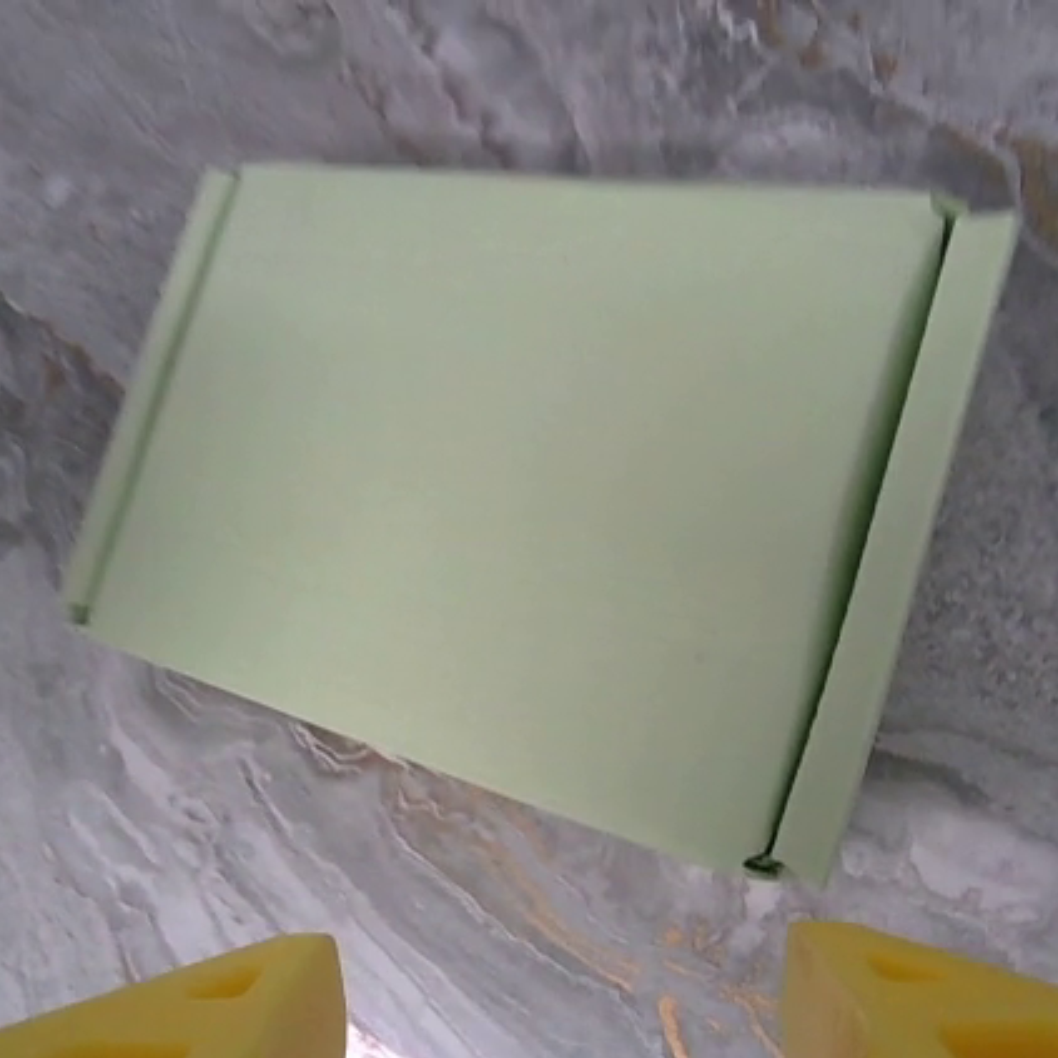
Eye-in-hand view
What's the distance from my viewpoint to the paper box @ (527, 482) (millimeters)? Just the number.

161

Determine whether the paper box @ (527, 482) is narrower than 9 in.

yes

